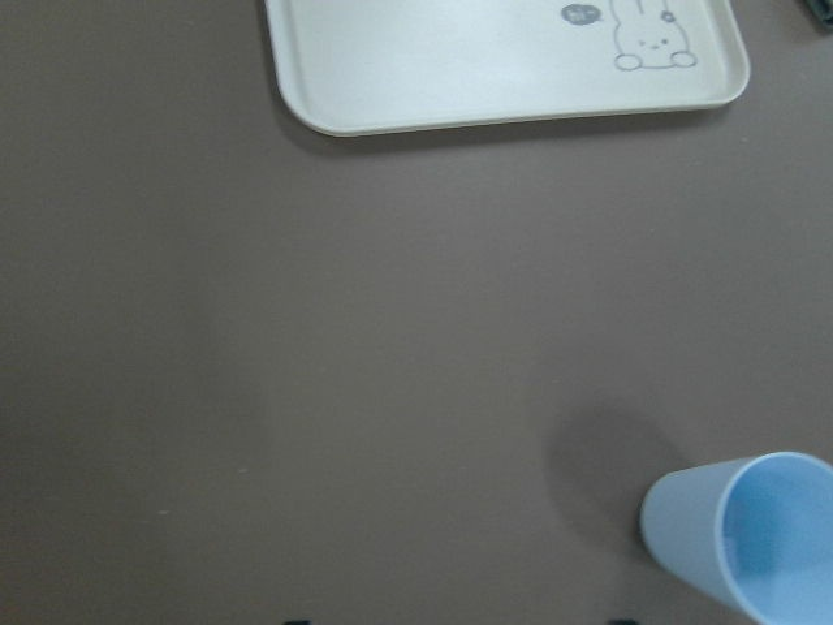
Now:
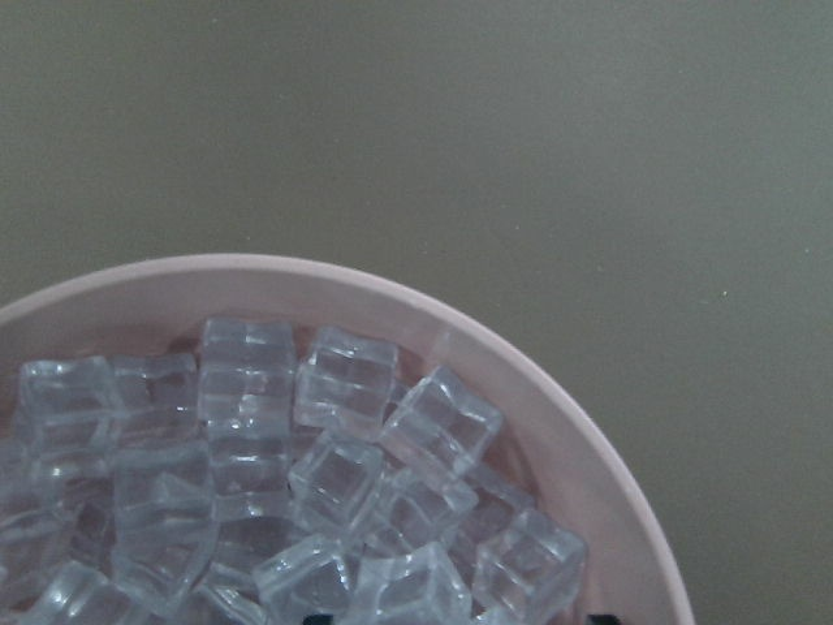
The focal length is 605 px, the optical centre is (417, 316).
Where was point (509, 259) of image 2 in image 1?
out of view
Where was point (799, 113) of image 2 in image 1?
[246, 352]
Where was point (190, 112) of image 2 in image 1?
out of view
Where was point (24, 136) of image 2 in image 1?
out of view
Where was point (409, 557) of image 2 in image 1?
out of view
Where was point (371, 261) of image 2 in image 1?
out of view
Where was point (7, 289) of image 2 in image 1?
out of view
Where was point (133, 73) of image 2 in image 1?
out of view
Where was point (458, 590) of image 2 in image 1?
out of view
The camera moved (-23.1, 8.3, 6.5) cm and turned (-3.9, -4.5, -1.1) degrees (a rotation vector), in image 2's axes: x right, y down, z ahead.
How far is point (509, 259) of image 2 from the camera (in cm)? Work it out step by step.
Match in image 1: out of view, so can't triangulate
Estimated depth ≈ 24.0 cm
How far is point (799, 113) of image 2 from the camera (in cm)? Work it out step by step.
Match in image 1: (246, 352)
Lens distortion: small
Corrected for the turn = (246, 352) rotated by (3.9, 4.5, 1.1) degrees = (296, 308)
Disparity in x = 296 − 799 = -503 px
Pixels from centre = 296 − 417 = -121 px
Depth = (focal length × move right − pixels from centre × move ahead) / disparity = (605 × (-23.1) − (-121) × 6.5) / (-503) = (-13975.5 − (-786.5)) / (-503) = -13189 / (-503) = 26.2 cm
